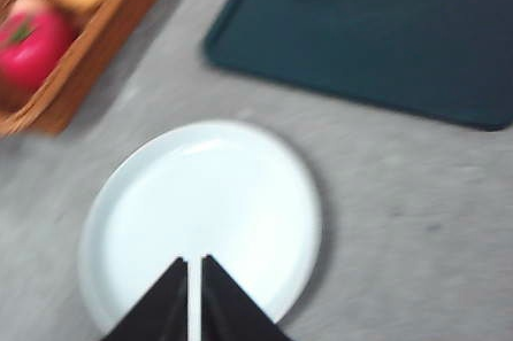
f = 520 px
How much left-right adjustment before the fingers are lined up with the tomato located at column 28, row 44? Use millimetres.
left 152 millimeters
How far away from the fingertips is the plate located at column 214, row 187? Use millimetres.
approx. 284 millimeters
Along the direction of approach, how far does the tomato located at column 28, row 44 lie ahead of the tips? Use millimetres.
approx. 380 millimeters
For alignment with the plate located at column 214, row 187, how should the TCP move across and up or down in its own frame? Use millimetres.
right 17 millimeters and down 104 millimeters
